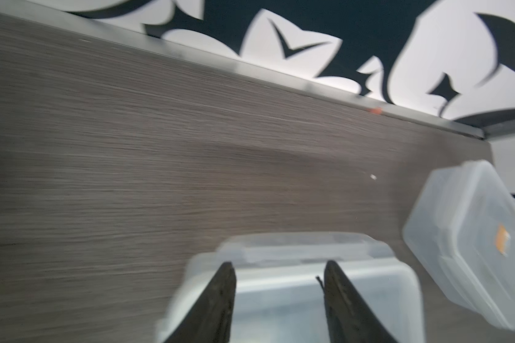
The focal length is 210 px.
Prompt: What lateral offset separates the lid @ (x=490, y=235) from the gripper's fingertips (inches)?
Response: Compared with the fingertips, the lid @ (x=490, y=235) sits off to the side by 12.3 inches right.

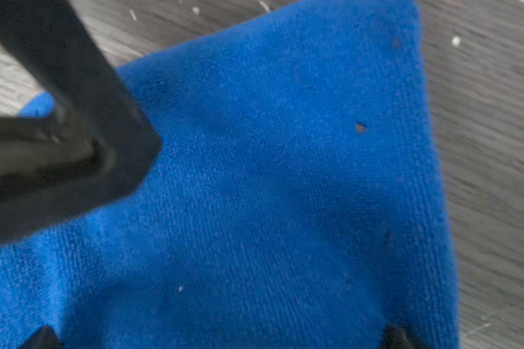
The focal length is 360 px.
Prompt: What lateral offset separates the blue cloth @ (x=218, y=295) from the gripper's fingertips (inches)?
Response: Compared with the fingertips, the blue cloth sits off to the side by 0.2 inches left.

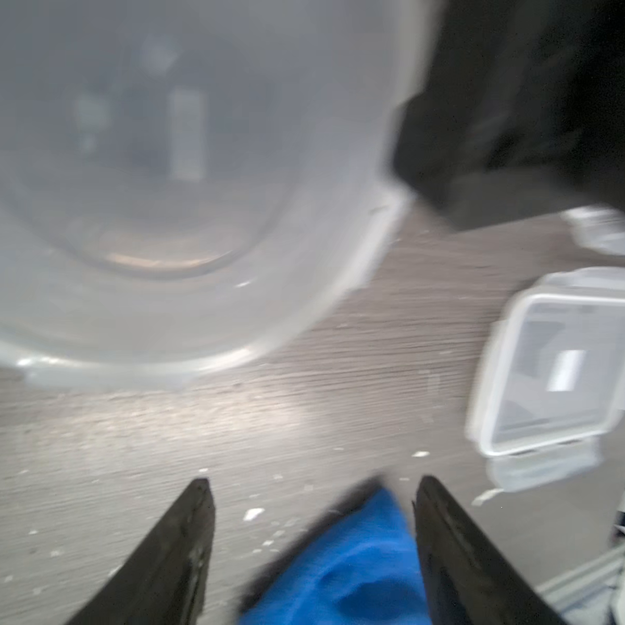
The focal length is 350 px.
Prompt: What lateral offset separates the blue cloth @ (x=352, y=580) from the gripper's fingertips (inches)?
Response: Compared with the fingertips, the blue cloth sits off to the side by 1.4 inches right.

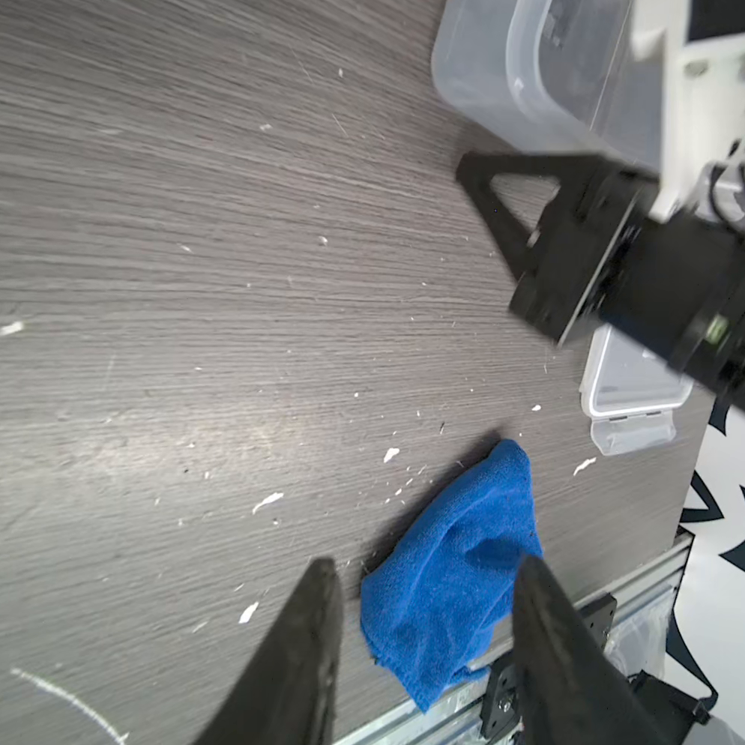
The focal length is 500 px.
Prompt: What lateral offset separates the blue cloth @ (x=438, y=596) from the gripper's fingertips (inches)?
Response: Compared with the fingertips, the blue cloth @ (x=438, y=596) sits off to the side by 0.6 inches right.

